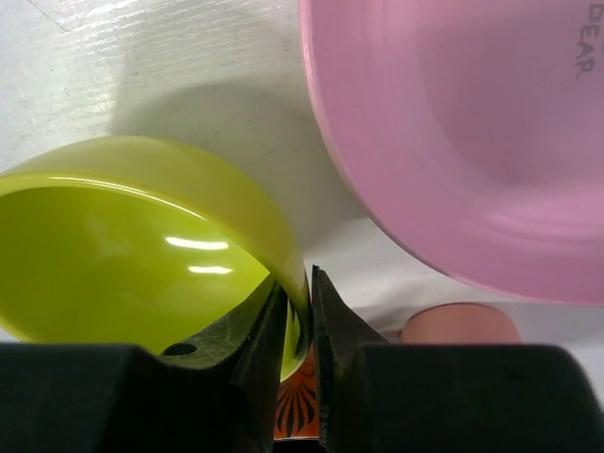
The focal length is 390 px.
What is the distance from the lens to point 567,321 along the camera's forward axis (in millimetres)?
193

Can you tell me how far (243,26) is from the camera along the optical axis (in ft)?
0.389

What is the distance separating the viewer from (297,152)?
14.5 centimetres

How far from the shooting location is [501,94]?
117mm

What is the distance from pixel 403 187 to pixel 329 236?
0.049 meters

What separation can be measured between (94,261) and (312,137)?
103 millimetres

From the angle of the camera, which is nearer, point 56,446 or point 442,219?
point 56,446

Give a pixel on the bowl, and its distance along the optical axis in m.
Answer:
(135, 250), 0.169 m

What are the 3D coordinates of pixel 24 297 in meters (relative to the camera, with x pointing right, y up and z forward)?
(-0.101, -0.026, 0.144)

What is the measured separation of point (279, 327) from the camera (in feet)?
0.395

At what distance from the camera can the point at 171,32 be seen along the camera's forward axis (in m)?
0.122

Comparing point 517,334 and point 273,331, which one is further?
point 517,334

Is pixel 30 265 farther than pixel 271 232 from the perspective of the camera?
Yes

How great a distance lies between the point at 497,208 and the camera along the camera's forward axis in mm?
143

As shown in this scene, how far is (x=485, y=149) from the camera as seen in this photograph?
12.9 centimetres

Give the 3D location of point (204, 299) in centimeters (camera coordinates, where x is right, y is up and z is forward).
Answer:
(-4.4, -3.3, 17.7)

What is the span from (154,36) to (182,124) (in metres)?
0.030

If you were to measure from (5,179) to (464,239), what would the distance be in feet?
0.469
